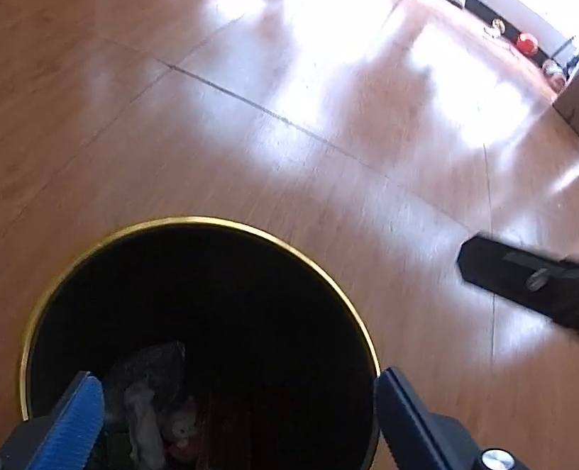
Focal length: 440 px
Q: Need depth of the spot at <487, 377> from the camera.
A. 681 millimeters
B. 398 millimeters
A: A.
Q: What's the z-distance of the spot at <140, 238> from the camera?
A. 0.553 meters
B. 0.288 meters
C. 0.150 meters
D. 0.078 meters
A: B.
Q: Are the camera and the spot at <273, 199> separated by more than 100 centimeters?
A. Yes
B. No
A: B.
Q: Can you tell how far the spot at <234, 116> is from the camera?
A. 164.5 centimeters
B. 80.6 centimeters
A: B.
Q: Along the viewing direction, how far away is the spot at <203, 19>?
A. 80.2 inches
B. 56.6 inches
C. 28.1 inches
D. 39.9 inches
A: D.
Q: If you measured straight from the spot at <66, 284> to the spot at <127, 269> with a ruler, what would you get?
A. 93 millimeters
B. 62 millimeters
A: B.
